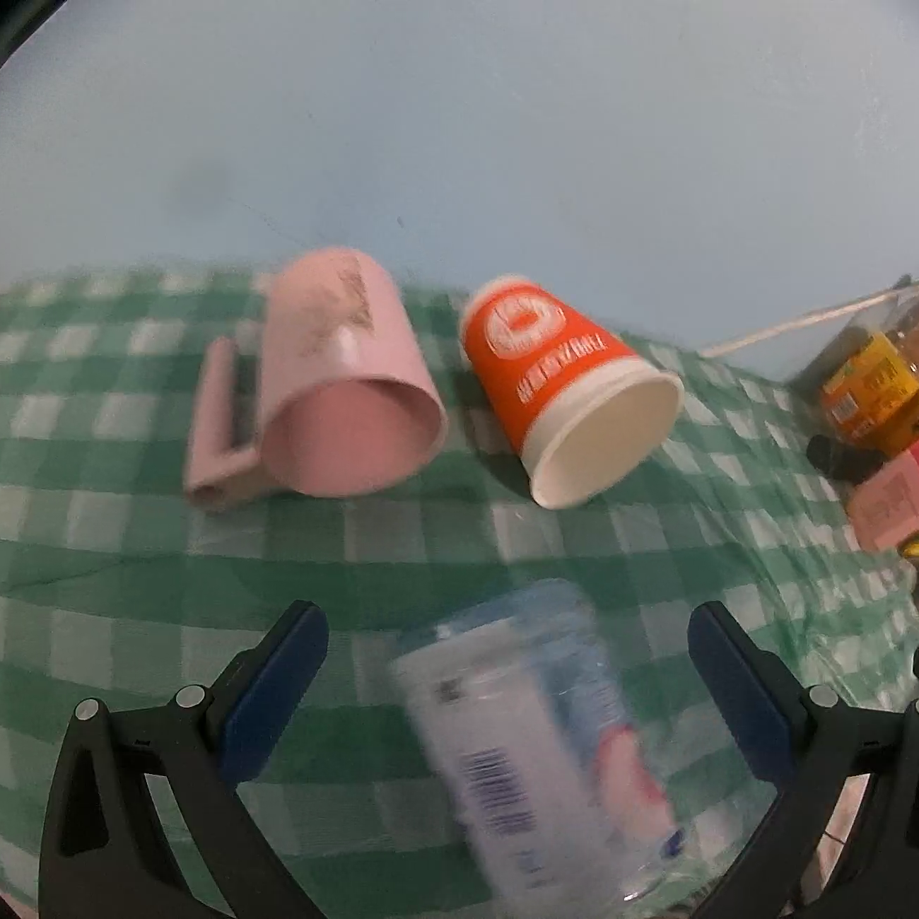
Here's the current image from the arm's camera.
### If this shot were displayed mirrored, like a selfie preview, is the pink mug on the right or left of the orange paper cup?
right

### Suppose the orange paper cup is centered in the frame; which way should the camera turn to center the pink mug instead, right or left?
left

